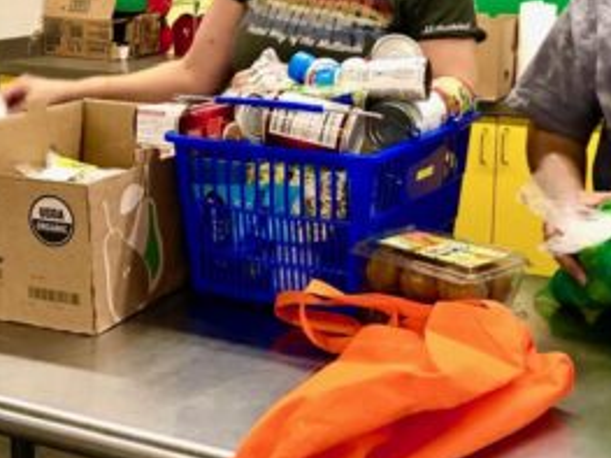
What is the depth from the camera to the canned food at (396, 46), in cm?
156.0
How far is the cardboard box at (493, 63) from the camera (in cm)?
333.6
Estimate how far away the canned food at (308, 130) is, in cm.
132.8
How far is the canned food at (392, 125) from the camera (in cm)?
138.5
